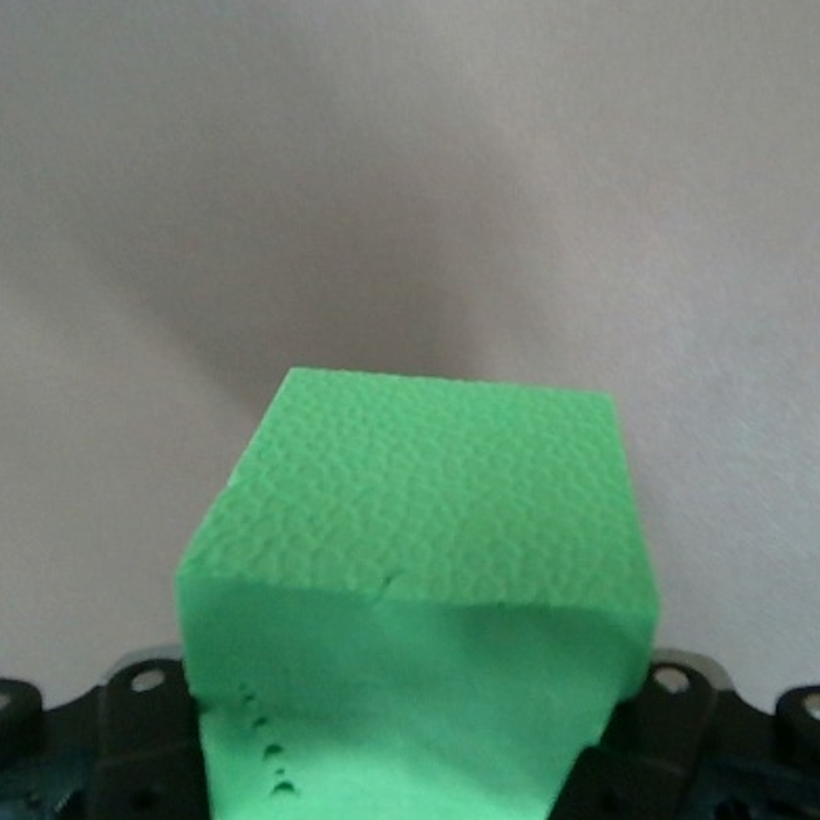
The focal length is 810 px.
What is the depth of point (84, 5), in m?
0.199
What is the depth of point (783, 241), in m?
0.212
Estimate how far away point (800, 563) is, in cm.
23.6
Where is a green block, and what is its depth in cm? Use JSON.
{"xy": [417, 588], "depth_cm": 9.9}
